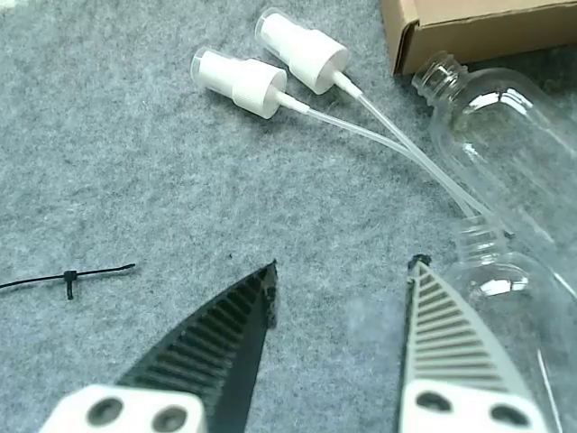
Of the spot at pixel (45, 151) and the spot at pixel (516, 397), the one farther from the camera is the spot at pixel (45, 151).
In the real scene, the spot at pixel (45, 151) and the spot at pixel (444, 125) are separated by 198mm, point to point.
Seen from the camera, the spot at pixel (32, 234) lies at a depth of 212mm.
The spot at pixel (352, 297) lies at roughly 181mm from the camera.
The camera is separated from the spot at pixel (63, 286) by 206mm.
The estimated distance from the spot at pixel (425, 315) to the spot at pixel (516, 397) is 35mm.
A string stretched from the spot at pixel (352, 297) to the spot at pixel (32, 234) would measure 166mm.
